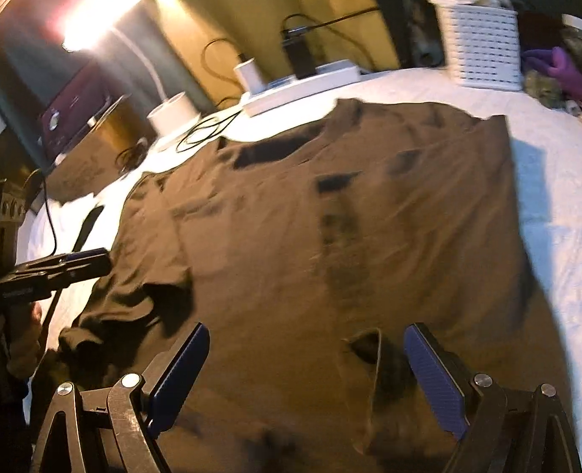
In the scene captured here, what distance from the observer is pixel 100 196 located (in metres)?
0.472

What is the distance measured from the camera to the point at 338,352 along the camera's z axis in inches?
4.71

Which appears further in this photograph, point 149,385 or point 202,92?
point 202,92

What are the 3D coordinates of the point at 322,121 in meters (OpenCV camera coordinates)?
(0.031, -0.120, 0.251)

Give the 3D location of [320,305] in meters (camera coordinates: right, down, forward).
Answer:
(0.016, 0.038, 0.140)

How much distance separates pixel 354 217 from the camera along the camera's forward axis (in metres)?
0.165

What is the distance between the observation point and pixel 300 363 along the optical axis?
124 mm

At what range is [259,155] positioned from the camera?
260mm

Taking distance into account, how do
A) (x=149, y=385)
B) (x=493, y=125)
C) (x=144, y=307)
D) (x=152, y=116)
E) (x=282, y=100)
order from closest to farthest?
(x=149, y=385), (x=493, y=125), (x=144, y=307), (x=282, y=100), (x=152, y=116)

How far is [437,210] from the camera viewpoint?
0.460ft

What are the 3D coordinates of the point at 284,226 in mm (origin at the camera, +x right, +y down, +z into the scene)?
(-5, -8, 189)

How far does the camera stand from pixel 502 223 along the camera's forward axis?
10.7 centimetres

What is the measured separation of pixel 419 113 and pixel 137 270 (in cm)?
31.7

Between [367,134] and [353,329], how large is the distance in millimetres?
176

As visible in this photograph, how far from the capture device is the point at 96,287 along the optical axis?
0.784ft

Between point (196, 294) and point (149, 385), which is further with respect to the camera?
point (196, 294)

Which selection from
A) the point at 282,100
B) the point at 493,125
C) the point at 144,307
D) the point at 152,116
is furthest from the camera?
the point at 152,116

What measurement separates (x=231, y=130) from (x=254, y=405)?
1.189ft

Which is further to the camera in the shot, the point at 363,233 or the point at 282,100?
the point at 282,100

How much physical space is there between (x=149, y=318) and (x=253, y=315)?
102mm

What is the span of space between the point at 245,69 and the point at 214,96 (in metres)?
0.148

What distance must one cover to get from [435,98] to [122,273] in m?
0.401

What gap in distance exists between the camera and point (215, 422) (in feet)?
0.367
